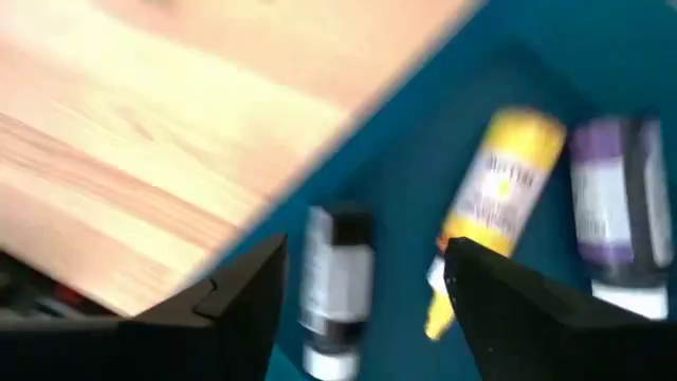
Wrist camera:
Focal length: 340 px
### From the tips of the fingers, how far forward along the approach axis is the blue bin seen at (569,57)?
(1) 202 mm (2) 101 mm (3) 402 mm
2

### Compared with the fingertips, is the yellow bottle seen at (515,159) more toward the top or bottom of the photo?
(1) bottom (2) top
2

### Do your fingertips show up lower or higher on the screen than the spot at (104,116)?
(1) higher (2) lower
2

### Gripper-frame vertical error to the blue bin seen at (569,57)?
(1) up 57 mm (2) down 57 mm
1

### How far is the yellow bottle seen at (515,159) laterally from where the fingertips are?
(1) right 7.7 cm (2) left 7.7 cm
1

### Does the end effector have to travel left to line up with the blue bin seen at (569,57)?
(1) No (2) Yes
1

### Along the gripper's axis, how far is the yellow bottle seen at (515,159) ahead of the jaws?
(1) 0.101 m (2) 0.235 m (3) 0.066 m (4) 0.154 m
3

